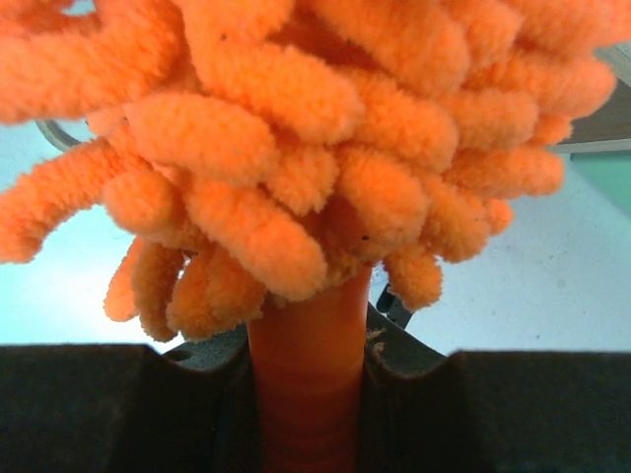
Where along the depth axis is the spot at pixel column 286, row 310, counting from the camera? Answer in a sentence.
The distance from the camera to the spot at pixel column 286, row 310 is 2.9 inches.
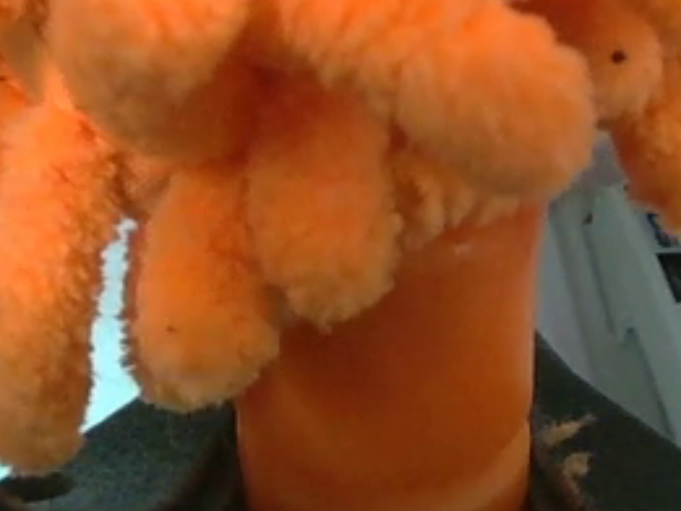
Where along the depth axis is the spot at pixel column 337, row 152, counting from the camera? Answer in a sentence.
The distance from the camera to the spot at pixel column 337, row 152 is 2.3 inches.
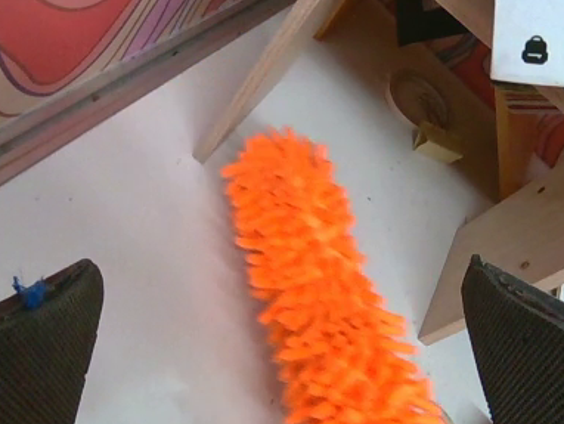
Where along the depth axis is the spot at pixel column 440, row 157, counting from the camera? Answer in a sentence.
The distance from the camera to the spot at pixel column 440, row 157 is 25.3 inches.
